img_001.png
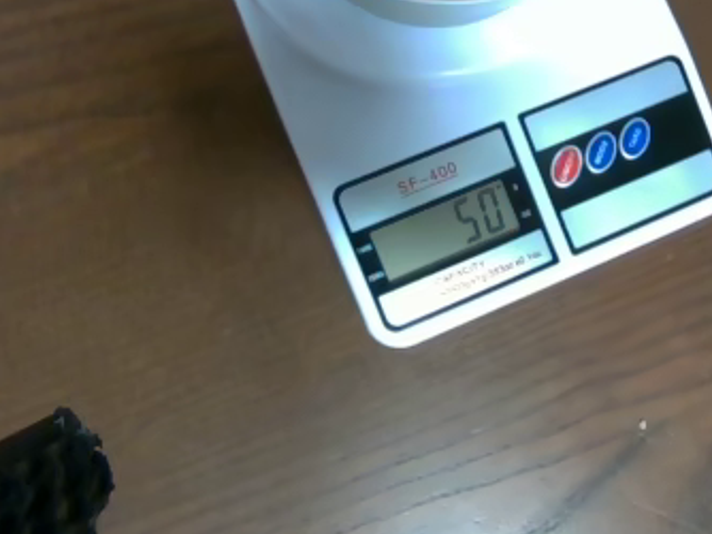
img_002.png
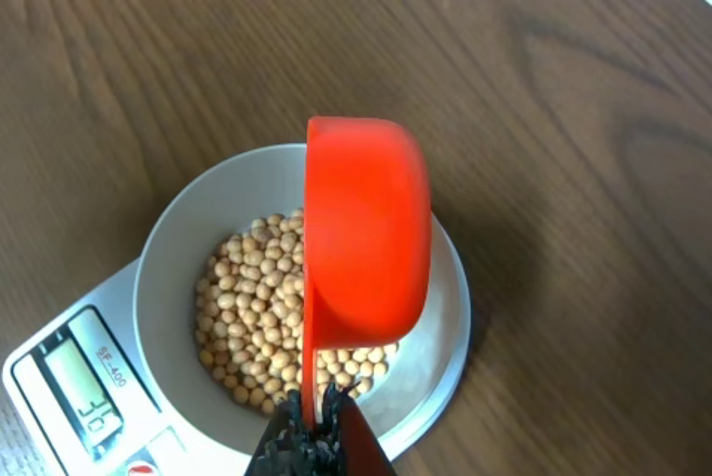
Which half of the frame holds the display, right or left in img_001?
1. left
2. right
2.
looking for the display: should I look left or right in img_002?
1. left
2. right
1.
